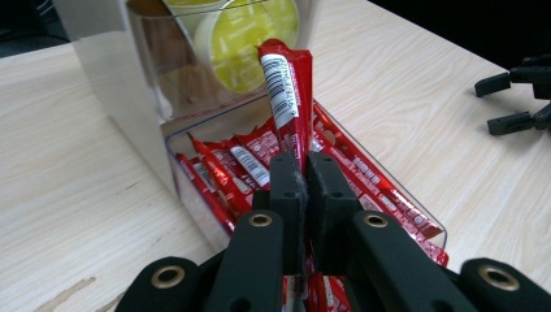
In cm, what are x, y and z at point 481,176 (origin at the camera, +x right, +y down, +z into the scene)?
(22.8, 2.2, 31.0)

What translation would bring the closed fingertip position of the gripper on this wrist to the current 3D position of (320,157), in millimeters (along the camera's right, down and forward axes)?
(6, -7, -12)

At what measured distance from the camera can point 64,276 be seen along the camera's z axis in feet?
0.64

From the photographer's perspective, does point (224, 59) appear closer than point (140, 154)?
Yes

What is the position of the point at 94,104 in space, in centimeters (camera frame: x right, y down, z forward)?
(-19.6, -5.6, 30.2)

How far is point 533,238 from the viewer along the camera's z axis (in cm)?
26.7

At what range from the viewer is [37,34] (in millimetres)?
1316

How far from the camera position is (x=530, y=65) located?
1.227ft

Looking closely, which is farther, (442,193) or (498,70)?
(498,70)

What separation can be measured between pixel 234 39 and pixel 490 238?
0.28 m

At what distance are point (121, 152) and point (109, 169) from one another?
2.1 cm

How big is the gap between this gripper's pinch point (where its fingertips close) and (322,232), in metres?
0.04

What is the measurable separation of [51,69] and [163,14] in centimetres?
29.5

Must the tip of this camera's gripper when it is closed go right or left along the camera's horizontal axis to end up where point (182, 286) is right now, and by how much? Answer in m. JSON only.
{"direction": "left", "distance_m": 0.027}

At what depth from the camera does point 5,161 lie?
0.25 meters

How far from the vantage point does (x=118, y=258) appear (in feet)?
0.68

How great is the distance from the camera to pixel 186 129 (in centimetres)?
18.0

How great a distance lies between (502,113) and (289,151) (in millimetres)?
428

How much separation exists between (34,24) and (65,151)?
150.1 centimetres

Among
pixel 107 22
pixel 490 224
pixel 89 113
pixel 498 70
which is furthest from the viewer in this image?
pixel 498 70

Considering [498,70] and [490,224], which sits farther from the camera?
[498,70]

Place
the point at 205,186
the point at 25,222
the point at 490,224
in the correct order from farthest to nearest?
the point at 490,224 → the point at 25,222 → the point at 205,186

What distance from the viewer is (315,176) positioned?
89 millimetres

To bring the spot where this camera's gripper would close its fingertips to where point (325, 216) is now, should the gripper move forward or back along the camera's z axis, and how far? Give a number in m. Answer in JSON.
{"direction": "back", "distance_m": 0.038}

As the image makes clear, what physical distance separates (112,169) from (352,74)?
32.6 centimetres

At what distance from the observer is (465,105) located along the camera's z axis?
39.4 centimetres

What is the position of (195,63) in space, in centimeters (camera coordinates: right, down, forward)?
(-4.2, -4.9, 14.9)
